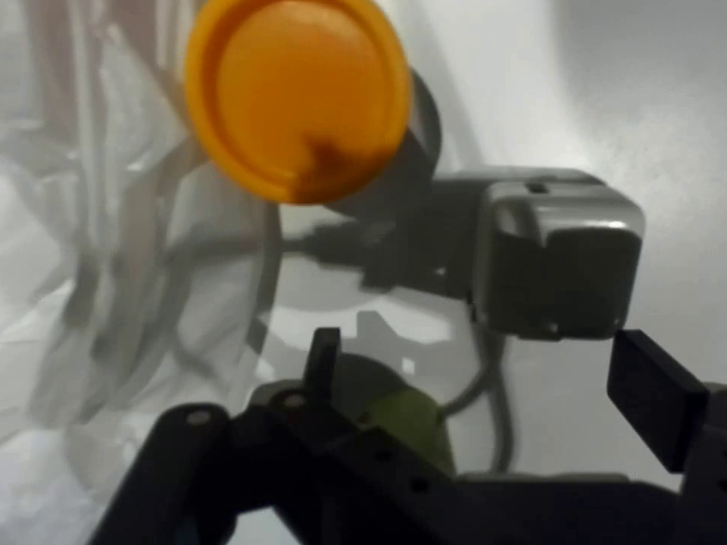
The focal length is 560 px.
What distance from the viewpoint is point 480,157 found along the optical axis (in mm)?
183

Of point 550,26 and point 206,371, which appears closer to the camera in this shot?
point 550,26

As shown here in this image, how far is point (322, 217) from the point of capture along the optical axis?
0.196 m

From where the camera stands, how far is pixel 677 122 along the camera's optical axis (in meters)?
0.173

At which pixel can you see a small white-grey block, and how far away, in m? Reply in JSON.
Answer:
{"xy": [557, 258], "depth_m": 0.144}

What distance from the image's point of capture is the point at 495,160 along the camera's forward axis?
0.600 feet

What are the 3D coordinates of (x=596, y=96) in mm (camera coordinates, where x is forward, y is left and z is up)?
(172, -73, 55)

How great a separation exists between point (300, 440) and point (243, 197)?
0.104m

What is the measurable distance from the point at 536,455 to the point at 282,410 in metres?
0.151

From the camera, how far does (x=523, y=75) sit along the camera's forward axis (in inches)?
6.77

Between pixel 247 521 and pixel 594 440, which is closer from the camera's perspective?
pixel 594 440

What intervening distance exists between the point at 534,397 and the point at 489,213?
9.5cm

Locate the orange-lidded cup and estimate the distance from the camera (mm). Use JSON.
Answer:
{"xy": [300, 99], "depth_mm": 125}

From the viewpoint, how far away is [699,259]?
0.621 ft

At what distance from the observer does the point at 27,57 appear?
0.455ft

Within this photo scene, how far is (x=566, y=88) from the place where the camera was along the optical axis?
6.78 inches

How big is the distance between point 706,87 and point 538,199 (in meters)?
0.073

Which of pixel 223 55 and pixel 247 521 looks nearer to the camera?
pixel 223 55

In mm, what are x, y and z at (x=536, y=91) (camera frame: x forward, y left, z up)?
(173, -54, 57)
